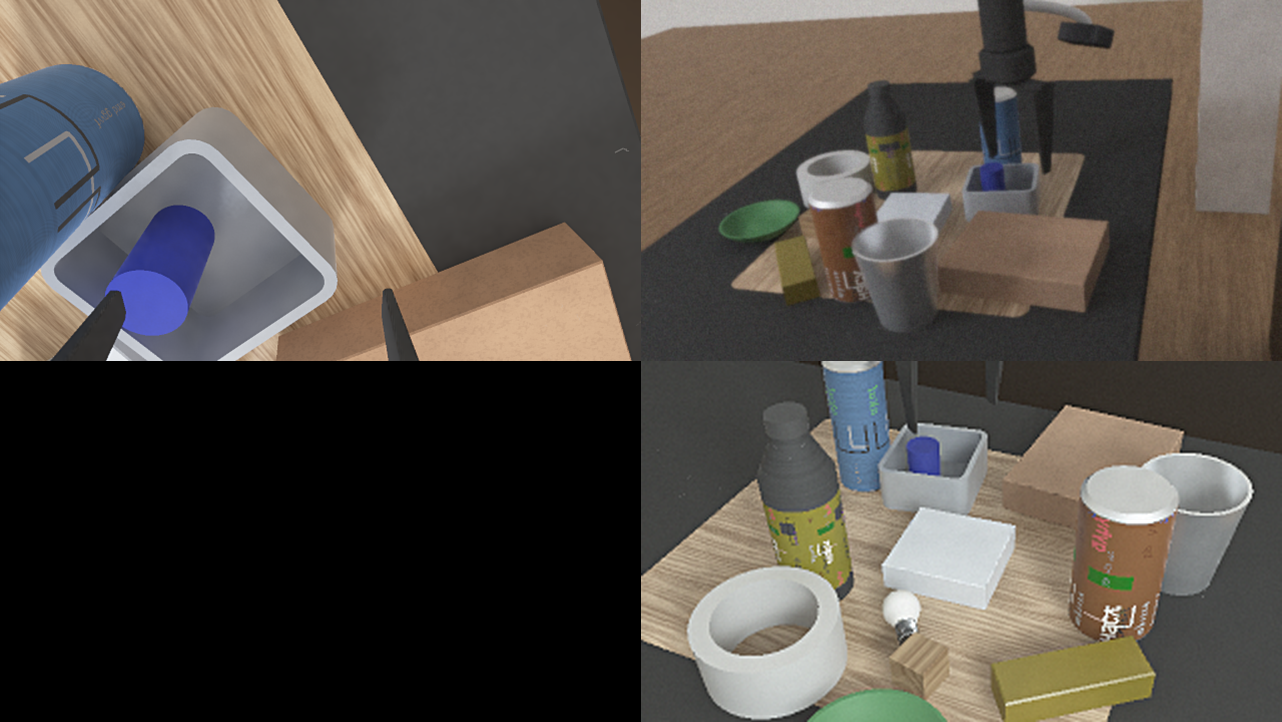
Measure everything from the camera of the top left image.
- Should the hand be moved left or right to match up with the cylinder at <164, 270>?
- Left for the cylinder at <164, 270>.
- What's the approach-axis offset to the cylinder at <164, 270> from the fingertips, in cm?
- I'd say 1.4 centimetres.
